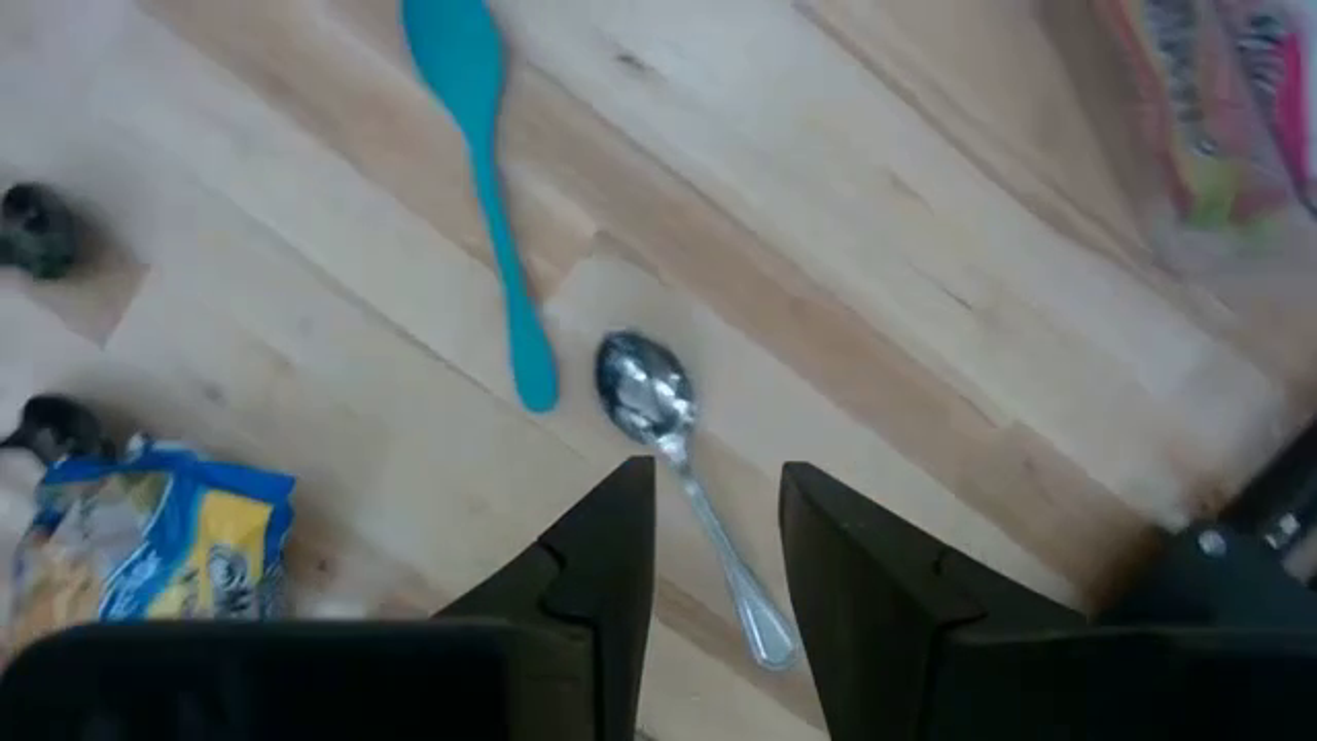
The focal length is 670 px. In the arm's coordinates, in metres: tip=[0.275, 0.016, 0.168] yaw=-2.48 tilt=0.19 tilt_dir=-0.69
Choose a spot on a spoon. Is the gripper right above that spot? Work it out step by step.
Spoon: pixel (643, 381)
Where the gripper would land: (701, 342)
Offset right in the picture ≈ -0.024 m
Offset up in the picture ≈ -0.013 m
Picture right, in the arm's axes = (cos(yaw), sin(yaw)) = (cos(-2.48), sin(-2.48)) = (-0.789, -0.614)
Picture up, in the arm's axes = (-sin(yaw), cos(yaw)) = (0.614, -0.789)
Move = offset right · picture right + offset up · picture up = -0.024 · (-0.789, -0.614) + (-0.013) · (0.614, -0.789) = (0.011, 0.025) m
Target = tip + move = (0.275, 0.016) + (0.011, 0.025) = (0.286, 0.041) m
Distance to move = √(0.011² + 0.025²) = 0.027 m
Lined up (within 0.02 m)? 0.027 ≥ 0.02, so no
